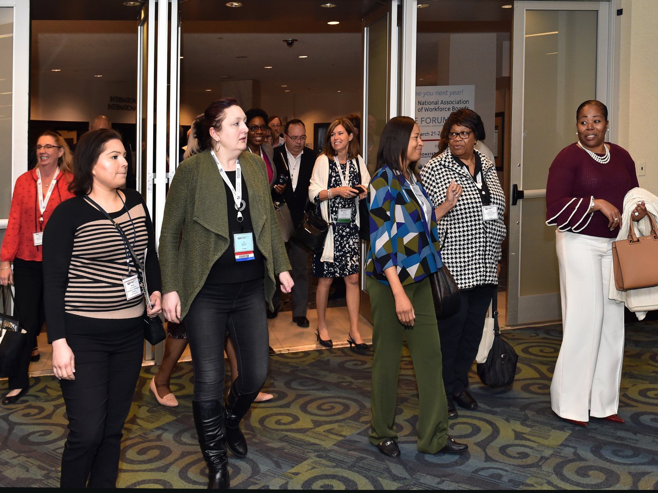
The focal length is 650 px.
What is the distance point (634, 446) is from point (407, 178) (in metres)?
1.76

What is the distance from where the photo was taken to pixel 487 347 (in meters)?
3.74

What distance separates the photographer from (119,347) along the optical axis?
2.32m

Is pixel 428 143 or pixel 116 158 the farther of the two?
pixel 428 143

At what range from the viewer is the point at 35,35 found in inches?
380

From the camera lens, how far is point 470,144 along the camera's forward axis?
136 inches

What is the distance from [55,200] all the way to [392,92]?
2726 mm

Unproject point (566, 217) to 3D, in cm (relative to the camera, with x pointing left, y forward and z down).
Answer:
(-124, 336, -15)

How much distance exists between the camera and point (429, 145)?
697 centimetres

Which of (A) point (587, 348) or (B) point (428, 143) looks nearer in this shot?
(A) point (587, 348)

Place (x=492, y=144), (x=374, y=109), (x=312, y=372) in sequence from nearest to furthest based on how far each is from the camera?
(x=312, y=372) → (x=374, y=109) → (x=492, y=144)

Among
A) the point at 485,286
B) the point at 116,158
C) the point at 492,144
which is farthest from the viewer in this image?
the point at 492,144

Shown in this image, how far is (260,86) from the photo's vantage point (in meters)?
15.2

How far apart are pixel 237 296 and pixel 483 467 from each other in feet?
4.51

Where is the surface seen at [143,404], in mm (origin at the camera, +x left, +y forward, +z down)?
(1109, 3877, 942)

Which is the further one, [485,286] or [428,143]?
[428,143]

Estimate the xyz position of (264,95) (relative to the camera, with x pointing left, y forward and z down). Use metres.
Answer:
(1.65, 16.67, -3.88)

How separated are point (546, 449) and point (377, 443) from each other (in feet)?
2.71

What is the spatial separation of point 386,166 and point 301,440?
4.78ft

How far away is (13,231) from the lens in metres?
3.95

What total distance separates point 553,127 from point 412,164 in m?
3.23

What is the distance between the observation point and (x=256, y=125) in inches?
200

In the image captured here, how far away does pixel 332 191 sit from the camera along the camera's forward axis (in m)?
4.84
